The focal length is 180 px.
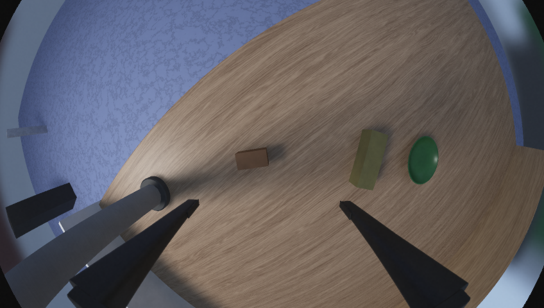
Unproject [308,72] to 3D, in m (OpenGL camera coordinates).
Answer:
(0.077, 0.173, -0.360)

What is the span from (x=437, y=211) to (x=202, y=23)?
1690mm

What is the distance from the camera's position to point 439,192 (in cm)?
40.0

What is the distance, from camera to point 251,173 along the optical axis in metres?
0.39

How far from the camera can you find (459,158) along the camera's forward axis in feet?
1.26

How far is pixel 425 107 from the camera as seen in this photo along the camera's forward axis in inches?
14.34

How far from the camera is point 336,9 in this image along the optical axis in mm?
332

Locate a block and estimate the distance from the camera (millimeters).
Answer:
(252, 158), 350 millimeters

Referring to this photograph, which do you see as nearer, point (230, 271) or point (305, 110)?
point (305, 110)

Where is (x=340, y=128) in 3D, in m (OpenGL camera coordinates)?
(0.150, 0.055, -0.377)

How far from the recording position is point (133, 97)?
3.676ft

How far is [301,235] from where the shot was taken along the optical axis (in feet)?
1.36

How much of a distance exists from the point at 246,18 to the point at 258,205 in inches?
49.24

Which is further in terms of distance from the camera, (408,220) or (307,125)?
(408,220)

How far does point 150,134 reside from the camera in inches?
15.02

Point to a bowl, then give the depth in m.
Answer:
(423, 160), 0.382 m

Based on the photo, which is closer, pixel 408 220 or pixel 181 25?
pixel 408 220

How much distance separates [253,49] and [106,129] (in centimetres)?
165.0

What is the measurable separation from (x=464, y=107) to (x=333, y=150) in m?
0.54
